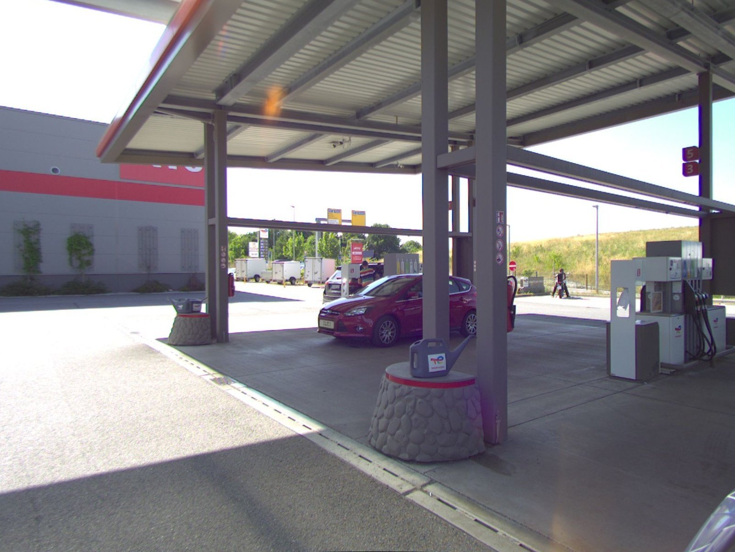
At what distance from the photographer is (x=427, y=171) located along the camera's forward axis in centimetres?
453

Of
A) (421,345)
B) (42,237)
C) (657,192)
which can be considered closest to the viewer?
(657,192)

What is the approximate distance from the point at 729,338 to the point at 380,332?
7.34 m

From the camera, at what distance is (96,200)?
25461mm

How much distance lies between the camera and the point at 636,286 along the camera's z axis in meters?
6.27

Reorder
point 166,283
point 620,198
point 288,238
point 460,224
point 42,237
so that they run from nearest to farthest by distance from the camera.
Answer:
point 620,198, point 460,224, point 42,237, point 166,283, point 288,238

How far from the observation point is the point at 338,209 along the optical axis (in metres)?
63.3

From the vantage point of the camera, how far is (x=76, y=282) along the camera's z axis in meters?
24.8

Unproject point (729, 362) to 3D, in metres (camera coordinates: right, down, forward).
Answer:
(6.08, 1.40, 7.55)

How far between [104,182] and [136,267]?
15.8 feet

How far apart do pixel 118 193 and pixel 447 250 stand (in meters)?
26.6

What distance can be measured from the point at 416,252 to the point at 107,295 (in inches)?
771

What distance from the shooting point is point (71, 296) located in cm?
2416

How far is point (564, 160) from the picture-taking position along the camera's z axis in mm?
4602

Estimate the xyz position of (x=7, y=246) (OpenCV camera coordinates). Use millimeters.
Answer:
(-18041, -1409, 23192)

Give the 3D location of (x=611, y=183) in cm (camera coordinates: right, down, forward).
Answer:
(298, -108, 549)

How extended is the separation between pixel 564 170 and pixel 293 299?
66.7ft

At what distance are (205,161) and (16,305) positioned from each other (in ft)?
46.9

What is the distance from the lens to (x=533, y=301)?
22.9 m

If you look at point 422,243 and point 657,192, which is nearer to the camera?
point 422,243

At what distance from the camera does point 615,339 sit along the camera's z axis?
21.3 feet

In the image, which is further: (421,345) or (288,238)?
(288,238)

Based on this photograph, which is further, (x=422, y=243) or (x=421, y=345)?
(x=421, y=345)
